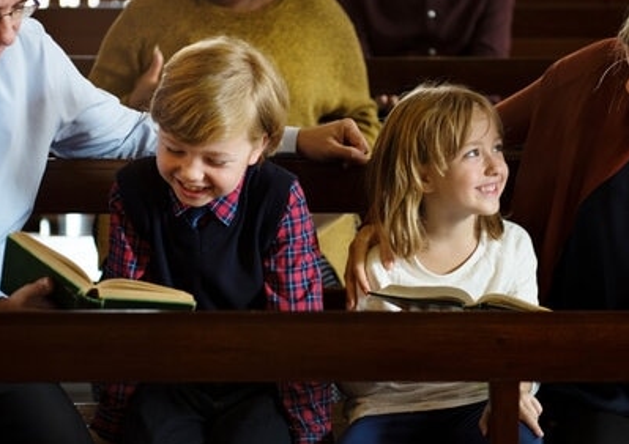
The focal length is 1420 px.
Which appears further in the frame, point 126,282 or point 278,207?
point 278,207

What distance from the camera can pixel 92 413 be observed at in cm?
286

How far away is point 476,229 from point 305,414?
0.47 meters

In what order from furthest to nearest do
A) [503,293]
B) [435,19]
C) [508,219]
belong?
[435,19]
[508,219]
[503,293]

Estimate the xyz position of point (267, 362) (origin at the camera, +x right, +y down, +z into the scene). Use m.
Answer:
(-0.06, 0.19, 1.92)

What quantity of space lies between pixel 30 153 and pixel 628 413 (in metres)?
1.22

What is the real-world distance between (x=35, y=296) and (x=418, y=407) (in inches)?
29.0

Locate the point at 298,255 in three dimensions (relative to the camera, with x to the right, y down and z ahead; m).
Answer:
(-0.03, 0.06, 2.54)

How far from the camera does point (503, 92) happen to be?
162 inches

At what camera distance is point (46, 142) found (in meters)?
2.76

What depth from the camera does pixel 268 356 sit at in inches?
75.5

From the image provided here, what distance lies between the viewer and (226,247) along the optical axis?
2.52 meters

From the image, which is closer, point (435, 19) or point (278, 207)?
point (278, 207)

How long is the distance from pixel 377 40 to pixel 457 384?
2.52m

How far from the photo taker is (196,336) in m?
1.91

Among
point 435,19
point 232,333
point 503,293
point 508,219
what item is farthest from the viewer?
point 435,19

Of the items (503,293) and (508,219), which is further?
(508,219)

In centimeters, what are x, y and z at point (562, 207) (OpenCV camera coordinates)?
(47, -3, 267)

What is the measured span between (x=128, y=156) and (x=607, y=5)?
10.6 feet

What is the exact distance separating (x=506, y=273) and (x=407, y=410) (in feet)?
1.00

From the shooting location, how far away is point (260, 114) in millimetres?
2516

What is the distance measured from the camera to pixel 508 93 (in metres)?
4.15

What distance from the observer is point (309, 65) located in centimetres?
369
